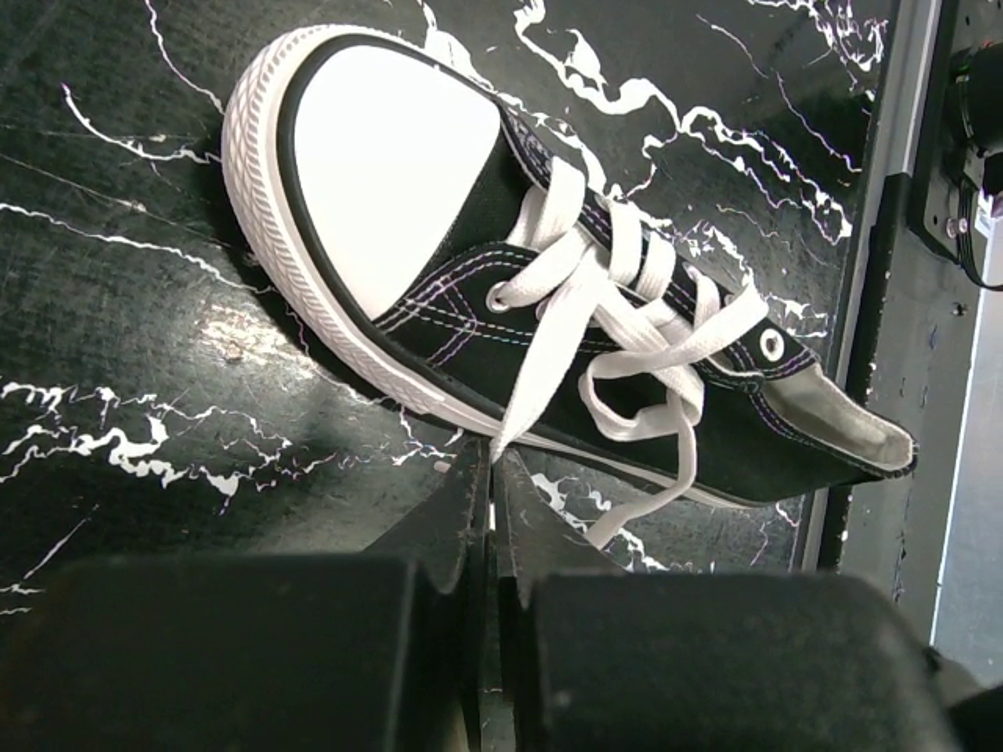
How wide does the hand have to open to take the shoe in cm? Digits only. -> 8.2
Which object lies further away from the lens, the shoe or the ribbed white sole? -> shoe
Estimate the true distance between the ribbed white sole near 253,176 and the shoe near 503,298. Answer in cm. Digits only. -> 6.8
